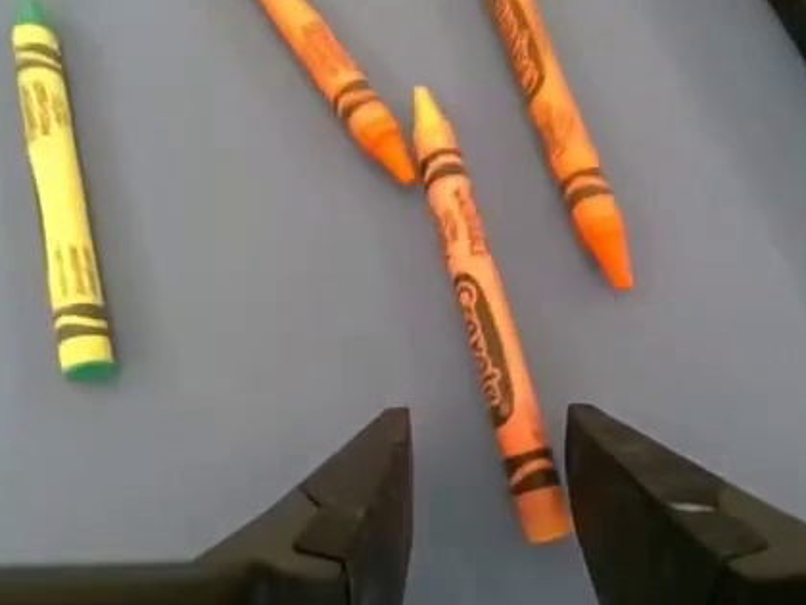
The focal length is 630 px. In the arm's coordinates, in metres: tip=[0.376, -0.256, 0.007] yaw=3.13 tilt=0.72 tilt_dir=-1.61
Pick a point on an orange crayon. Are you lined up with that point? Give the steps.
Orange crayon: at (480, 333)
Spot straight below the gripper: (484, 447)
Error right in the picture ≈ 0.000 m
Error up in the picture ≈ 0.020 m
Picture right, in the arm's axes = (cos(yaw), sin(yaw)) = (cos(3.13), sin(3.13)) = (-1.000, 0.012)
Picture up, in the arm's axes = (-sin(yaw), cos(yaw)) = (-0.012, -1.000)
Move = error right × picture right + error up × picture up = 0.000 × (-1.000, 0.012) + 0.020 × (-0.012, -1.000) = (0.000, -0.020) m
Target = tip + move = (0.376, -0.256) + (0.000, -0.020) = (0.376, -0.276) m
Length of the move = √(0.000² + (-0.020)²) = 0.02000 m
Lined up (within 0.02 m)? 0.02000 ≥ 0.02, so no
